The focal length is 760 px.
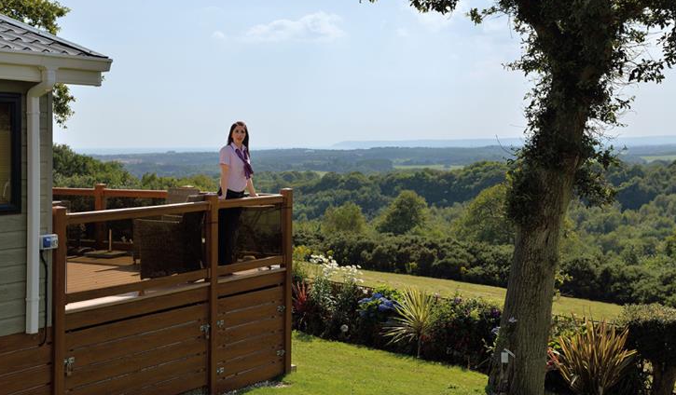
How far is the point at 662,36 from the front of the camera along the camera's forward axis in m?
8.42

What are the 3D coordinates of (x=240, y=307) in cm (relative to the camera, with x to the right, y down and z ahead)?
(-106, 120, 830)

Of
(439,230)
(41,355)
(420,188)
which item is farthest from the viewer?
(420,188)

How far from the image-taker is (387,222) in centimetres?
3450

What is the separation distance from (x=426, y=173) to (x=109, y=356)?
36880mm

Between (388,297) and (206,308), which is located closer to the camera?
(206,308)

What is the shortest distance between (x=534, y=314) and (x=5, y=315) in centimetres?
585

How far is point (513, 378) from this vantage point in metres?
9.15

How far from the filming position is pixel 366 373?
9.99 m

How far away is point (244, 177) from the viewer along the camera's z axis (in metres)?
8.40

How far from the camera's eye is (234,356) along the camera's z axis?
8.22m

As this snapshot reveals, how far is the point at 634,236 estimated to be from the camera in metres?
32.7

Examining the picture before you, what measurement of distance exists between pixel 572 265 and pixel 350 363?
921 centimetres

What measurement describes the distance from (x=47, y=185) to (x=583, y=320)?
7588mm

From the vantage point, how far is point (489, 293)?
55.0ft

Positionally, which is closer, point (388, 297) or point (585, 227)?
point (388, 297)

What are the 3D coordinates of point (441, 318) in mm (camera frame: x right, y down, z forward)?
(1571, 1833, 11546)

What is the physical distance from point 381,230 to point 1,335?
28600 millimetres

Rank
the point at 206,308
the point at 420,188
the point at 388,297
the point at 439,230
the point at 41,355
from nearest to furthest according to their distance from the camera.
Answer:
the point at 41,355 < the point at 206,308 < the point at 388,297 < the point at 439,230 < the point at 420,188

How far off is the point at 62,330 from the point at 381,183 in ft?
120

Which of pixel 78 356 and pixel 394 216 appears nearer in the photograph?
pixel 78 356

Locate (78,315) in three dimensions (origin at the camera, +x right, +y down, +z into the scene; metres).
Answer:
(-2.23, 1.02, 6.62)

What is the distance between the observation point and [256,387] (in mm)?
8438
